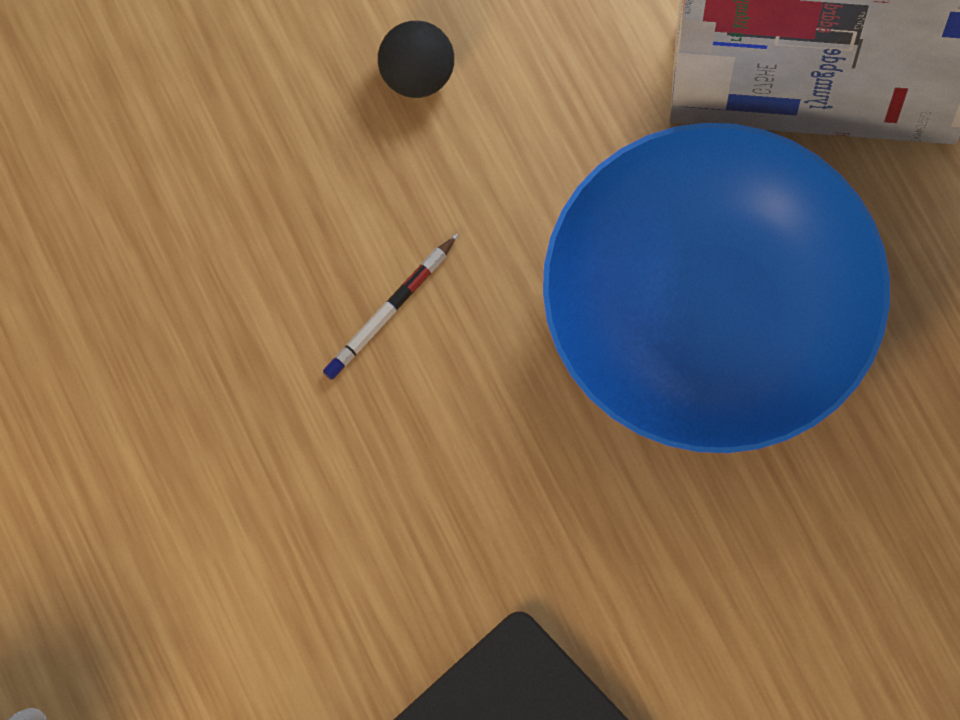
### Estimate depth: the bowl at pixel <716, 288>. (Unit: centimeters) Round it.
160 cm

### Estimate depth: the ball at pixel <416, 59>. (Unit: centimeters) Round it.
160 cm

### Estimate depth: the spot at pixel <422, 513>. (Unit: centimeters) Round it.
157 cm

### Estimate depth: the spot at pixel <577, 320>. (Unit: centimeters) Round it.
157 cm

### Estimate depth: the pencil at pixel <388, 309>. (Unit: centimeters) Round it.
159 cm

### Estimate depth: the spot at pixel <793, 122>. (Unit: centimeters) Round it.
161 cm

